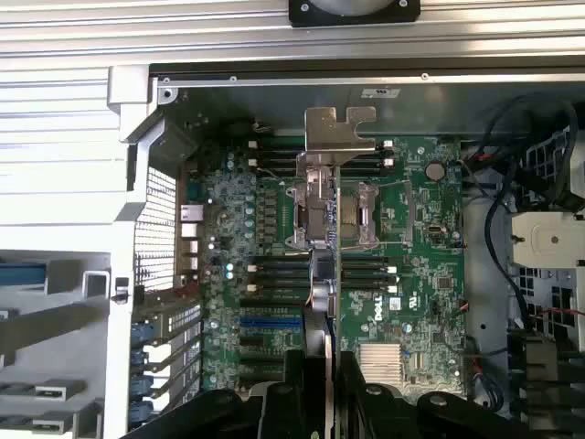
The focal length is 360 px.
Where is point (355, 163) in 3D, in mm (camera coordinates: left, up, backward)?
(-70, 67, -398)

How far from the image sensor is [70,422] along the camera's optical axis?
0.39 meters

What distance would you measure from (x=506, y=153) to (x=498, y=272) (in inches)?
5.03

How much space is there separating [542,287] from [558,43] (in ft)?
0.94

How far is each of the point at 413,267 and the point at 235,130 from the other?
0.791ft

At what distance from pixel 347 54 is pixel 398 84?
20.7 cm

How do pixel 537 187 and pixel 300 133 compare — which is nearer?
pixel 537 187

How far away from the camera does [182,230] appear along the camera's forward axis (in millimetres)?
379

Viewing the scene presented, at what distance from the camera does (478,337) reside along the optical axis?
0.38m

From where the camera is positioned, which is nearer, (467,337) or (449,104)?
(449,104)

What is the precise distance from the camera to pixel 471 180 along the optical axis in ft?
1.28

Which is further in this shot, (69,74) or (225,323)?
(69,74)

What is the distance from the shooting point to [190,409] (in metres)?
0.09

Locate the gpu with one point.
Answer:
(339, 138)

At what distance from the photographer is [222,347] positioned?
0.40 meters

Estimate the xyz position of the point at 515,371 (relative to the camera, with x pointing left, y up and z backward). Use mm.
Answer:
(-198, -131, -314)

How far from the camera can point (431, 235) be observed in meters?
0.38

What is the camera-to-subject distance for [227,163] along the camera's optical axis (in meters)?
0.41
